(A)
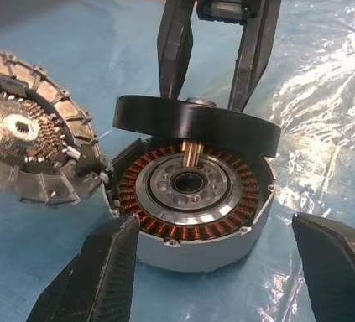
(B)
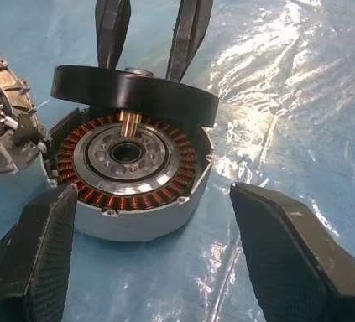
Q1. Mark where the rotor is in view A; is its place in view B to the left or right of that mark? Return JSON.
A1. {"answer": "left"}

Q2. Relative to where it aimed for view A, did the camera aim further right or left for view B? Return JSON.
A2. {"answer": "right"}

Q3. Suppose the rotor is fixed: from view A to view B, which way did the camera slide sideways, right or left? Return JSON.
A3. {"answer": "right"}

